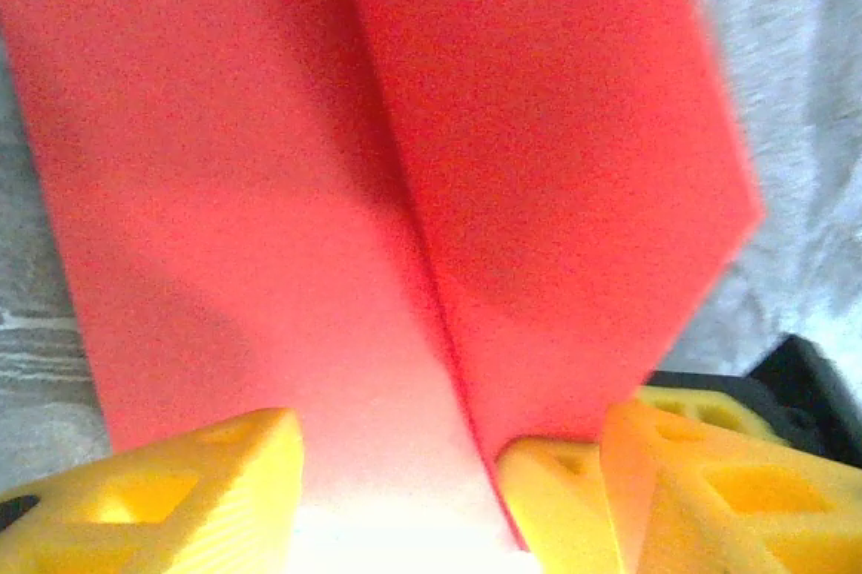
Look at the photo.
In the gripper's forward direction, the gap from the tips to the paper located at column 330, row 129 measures 19 mm.
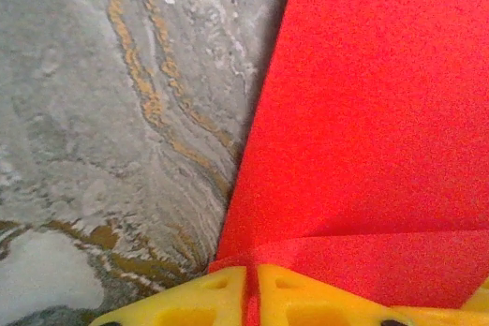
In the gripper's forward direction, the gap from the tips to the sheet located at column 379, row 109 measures 31 mm.
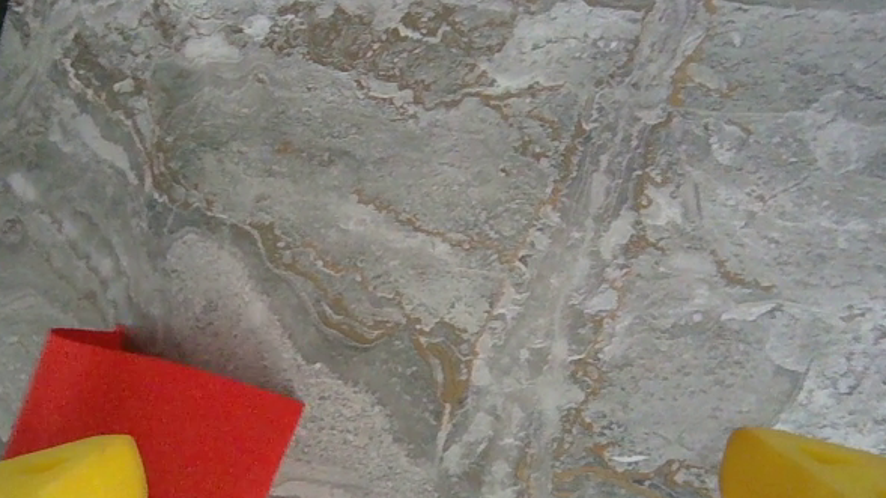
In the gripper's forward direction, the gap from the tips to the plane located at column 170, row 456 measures 110 mm.
